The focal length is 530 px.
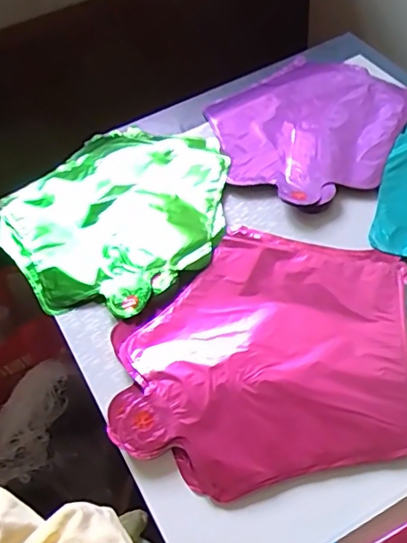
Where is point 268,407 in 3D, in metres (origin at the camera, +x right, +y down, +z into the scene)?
(0.051, 0.107, 0.408)

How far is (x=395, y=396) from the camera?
400 millimetres

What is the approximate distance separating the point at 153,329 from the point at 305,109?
0.351m

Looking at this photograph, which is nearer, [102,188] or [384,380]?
[384,380]

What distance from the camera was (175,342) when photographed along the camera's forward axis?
1.491 feet

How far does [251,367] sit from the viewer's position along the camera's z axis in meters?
0.429

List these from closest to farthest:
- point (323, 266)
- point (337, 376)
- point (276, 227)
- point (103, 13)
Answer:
point (337, 376)
point (323, 266)
point (276, 227)
point (103, 13)

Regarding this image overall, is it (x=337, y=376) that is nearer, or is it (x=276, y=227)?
(x=337, y=376)

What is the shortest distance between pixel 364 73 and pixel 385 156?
0.168m

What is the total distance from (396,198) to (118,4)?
665 mm

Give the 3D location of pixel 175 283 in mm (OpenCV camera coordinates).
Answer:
(-26, 12, 497)

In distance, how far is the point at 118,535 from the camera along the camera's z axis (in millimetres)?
361

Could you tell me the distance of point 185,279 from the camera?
1.639ft

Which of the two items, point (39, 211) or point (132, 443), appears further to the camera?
point (39, 211)

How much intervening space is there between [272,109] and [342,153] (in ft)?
0.392

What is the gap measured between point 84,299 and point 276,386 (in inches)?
8.06

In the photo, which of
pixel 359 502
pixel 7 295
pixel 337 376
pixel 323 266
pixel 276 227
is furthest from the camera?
pixel 7 295

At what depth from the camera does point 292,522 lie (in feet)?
1.242

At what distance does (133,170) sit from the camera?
607mm

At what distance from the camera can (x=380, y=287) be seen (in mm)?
469

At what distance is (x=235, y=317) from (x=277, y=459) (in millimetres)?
134

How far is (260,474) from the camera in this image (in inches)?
14.90

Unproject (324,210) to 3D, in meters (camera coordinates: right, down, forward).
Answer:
(0.125, -0.062, 0.546)
